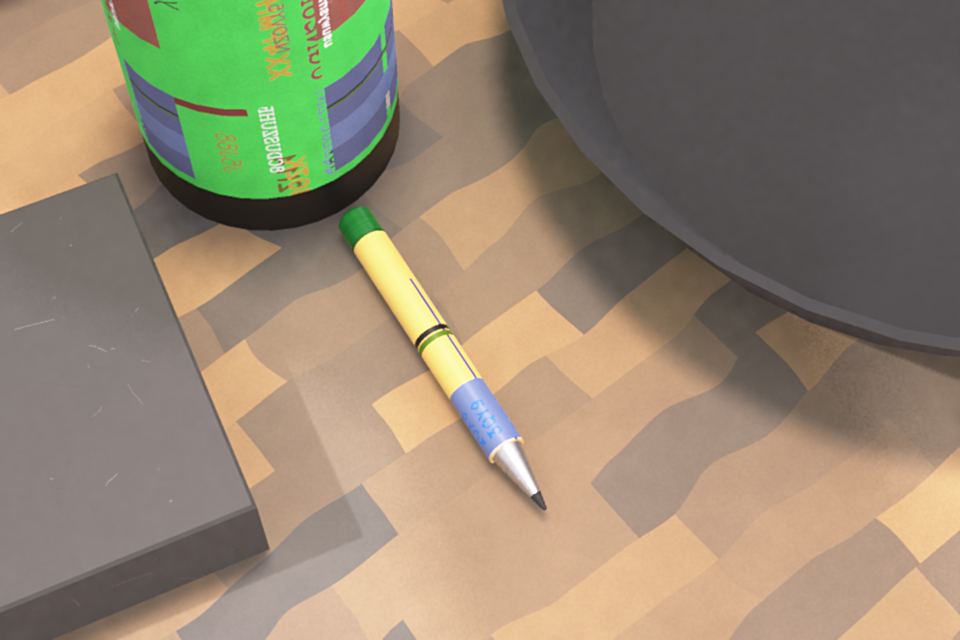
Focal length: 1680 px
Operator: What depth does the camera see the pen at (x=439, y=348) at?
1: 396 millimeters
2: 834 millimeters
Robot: 1: 396 millimeters
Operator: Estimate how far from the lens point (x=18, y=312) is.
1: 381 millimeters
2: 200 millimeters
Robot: 1: 381 millimeters
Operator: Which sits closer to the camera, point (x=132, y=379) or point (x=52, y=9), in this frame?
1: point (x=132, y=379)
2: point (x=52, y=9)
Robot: 1: point (x=132, y=379)
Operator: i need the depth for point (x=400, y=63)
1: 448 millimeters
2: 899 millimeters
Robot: 1: 448 millimeters
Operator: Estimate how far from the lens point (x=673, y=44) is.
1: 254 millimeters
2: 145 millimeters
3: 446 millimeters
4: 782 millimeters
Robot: 3: 446 millimeters
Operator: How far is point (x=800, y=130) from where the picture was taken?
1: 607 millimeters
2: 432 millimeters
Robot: 2: 432 millimeters
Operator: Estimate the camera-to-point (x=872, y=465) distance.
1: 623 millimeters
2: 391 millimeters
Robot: 2: 391 millimeters
